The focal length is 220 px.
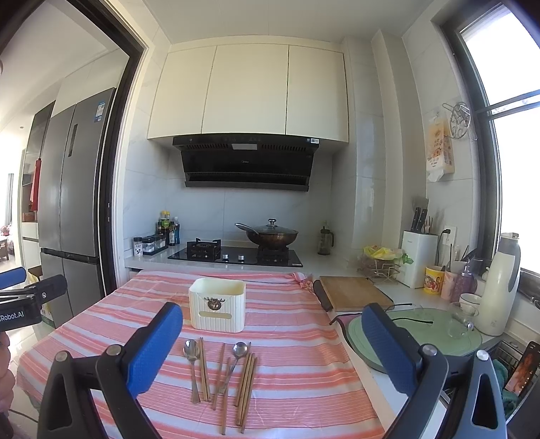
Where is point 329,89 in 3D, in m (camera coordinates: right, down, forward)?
(0.368, -0.831, 1.170)

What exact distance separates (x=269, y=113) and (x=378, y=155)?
2.174ft

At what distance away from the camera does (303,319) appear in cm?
65.1

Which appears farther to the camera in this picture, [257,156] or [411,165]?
[257,156]

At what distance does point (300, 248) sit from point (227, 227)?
559 mm

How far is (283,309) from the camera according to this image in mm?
728

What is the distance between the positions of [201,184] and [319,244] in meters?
0.930

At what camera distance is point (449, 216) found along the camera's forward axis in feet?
2.409

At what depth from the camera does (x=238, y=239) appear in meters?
1.596

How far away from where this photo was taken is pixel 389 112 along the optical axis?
3.251ft

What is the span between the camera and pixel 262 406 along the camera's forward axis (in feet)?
0.979

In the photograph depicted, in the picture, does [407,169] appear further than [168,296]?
Yes

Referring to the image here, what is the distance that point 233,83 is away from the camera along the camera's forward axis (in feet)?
3.818

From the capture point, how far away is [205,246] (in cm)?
128.9

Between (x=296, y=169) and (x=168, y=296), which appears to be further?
(x=296, y=169)

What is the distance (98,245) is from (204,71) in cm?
125.2

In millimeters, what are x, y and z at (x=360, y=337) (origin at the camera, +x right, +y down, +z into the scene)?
(216, 276, 433)

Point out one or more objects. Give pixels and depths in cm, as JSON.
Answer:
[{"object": "cream holder", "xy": [218, 305], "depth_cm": 55.6}, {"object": "striped cloth", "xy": [303, 377], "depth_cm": 38.8}]
